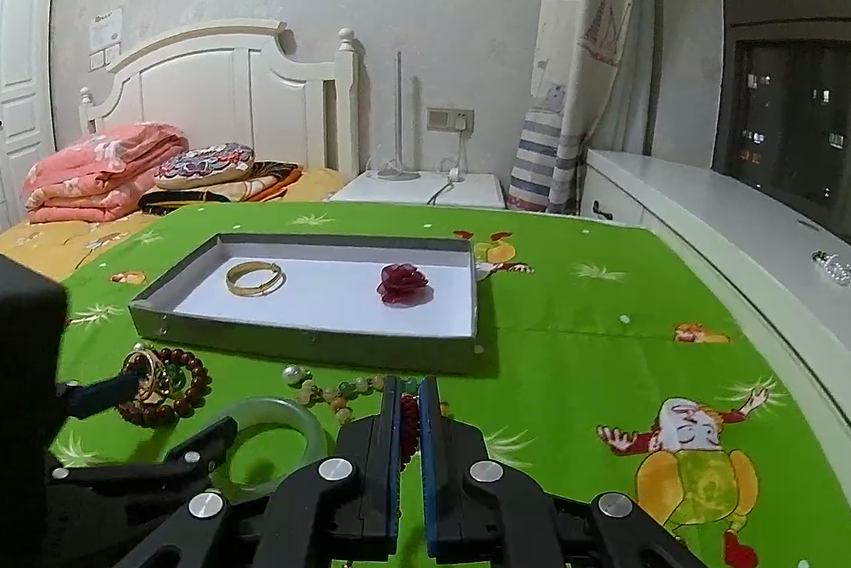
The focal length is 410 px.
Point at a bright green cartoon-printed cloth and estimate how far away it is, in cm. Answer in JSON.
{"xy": [614, 373], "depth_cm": 27.9}
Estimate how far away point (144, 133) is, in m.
1.350
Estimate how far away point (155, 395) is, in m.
0.253
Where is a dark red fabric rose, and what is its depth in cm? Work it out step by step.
Location: (403, 283)
Edge pixels: (379, 285), (427, 282)
Apparent size = sqrt((427 - 379)^2 + (285 - 282)^2) = 48 px
Physical size: about 4.3 cm
Distance from the camera = focal length * physical size / apparent size = 410 * 4.3 / 48 = 36.7 cm
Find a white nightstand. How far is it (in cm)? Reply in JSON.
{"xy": [480, 190], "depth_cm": 131.7}
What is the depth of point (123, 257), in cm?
47.1
